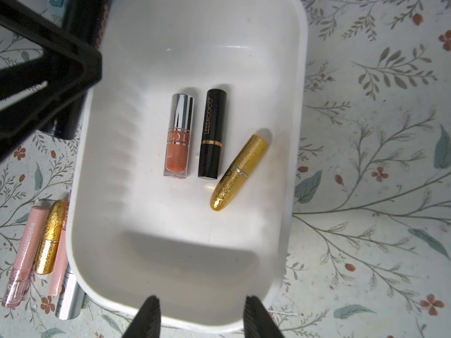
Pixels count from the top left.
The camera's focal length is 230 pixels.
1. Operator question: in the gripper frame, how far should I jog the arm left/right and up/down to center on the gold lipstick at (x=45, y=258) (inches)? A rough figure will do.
left 7 in / down 4 in
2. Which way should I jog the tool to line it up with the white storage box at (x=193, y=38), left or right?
left
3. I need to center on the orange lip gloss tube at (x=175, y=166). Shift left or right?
left
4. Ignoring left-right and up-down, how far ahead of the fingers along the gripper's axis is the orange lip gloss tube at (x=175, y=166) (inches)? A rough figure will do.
about 5 in
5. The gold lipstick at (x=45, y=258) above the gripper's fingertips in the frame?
yes
